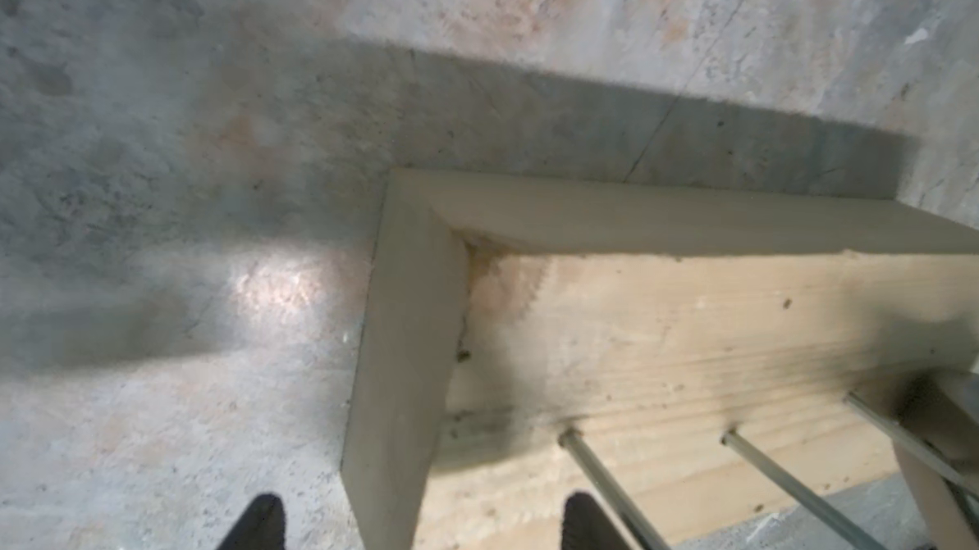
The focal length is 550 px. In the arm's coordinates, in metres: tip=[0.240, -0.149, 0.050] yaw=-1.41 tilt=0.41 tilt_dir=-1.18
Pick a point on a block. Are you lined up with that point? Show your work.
Block: at (647, 316)
Spot straight below the gripper: (410, 486)
Gap right in the image: about 0.047 m
Gap up in the image: about 0.024 m
Image right, in the arm's axes = (cos(yaw), sin(yaw)) = (cos(-1.41), sin(-1.41)) = (0.160, -0.987)
Image up, in the arm's axes = (-sin(yaw), cos(yaw)) = (0.987, 0.160)
Move = gap right * image right + gap up * image up = 0.047 * (0.160, -0.987) + 0.024 * (0.987, 0.160) = (0.031, -0.043) m
Target = tip + move = (0.240, -0.149) + (0.031, -0.043) = (0.271, -0.192) m
Length of the move = sqrt(0.031^2 + (-0.043)^2) = 0.053 m
Lined up (within 0.02 m)? 0.053 >= 0.02, so no
